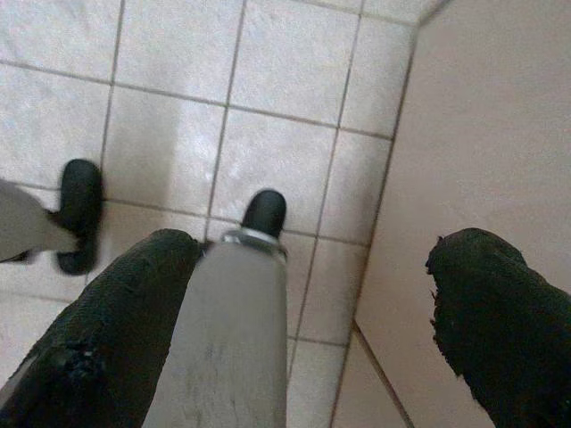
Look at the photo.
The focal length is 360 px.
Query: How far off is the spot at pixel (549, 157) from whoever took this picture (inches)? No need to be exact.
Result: About 9 in.
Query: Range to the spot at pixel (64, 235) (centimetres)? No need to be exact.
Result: About 55 cm.
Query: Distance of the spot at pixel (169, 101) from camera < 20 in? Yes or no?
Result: No.
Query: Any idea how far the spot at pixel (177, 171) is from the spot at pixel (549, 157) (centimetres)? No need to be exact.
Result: About 52 cm.
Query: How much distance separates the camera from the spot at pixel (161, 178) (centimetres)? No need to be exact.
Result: About 61 cm.
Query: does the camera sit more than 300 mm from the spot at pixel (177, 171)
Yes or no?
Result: Yes.
